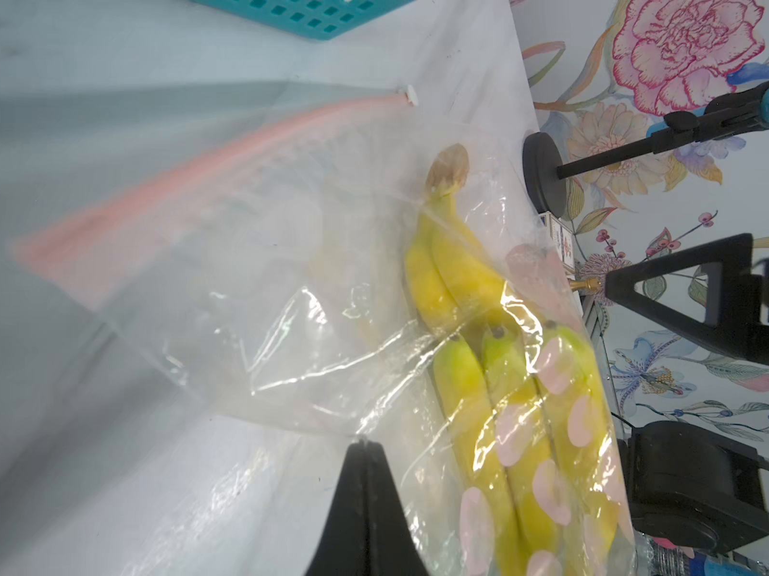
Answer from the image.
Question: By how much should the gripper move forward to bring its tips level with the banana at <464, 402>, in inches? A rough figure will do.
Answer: 3

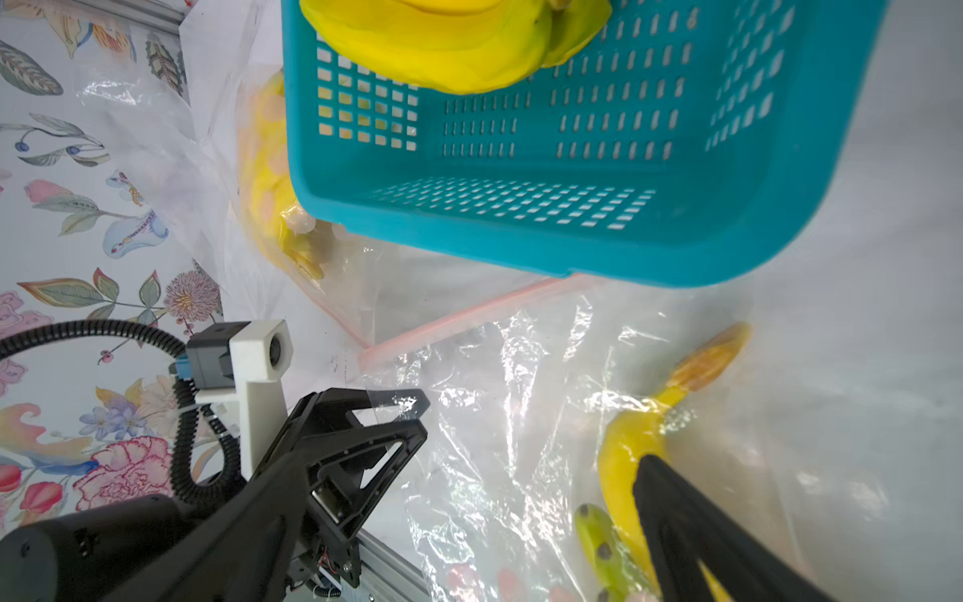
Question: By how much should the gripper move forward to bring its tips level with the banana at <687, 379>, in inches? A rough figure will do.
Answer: 3

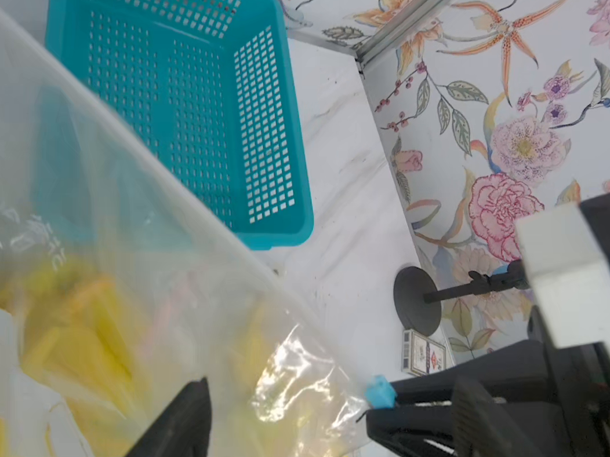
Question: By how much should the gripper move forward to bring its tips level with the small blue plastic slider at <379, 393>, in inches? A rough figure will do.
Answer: 2

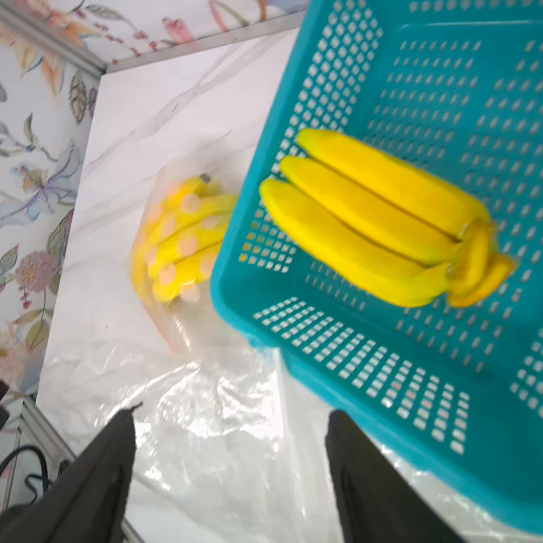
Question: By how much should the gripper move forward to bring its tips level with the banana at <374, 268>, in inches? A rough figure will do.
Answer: 6

